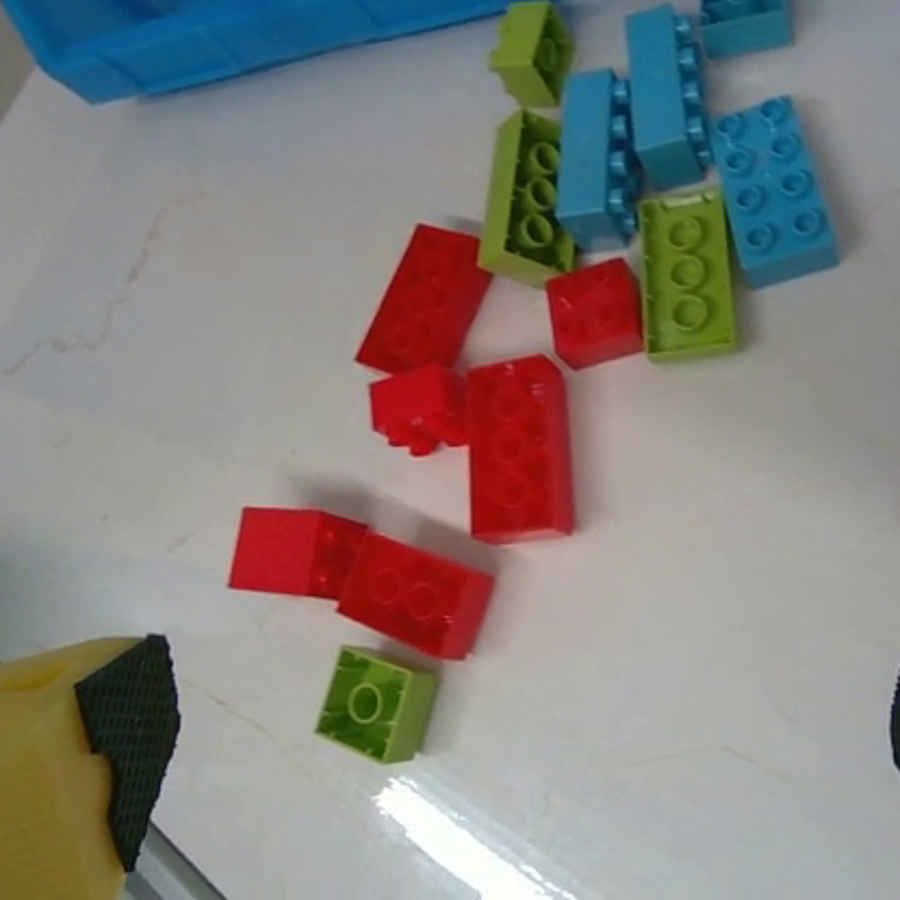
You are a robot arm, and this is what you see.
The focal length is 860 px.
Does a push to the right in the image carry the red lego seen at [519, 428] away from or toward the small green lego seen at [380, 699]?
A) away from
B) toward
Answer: A)
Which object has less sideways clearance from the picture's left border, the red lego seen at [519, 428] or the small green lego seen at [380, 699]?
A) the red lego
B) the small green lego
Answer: B)
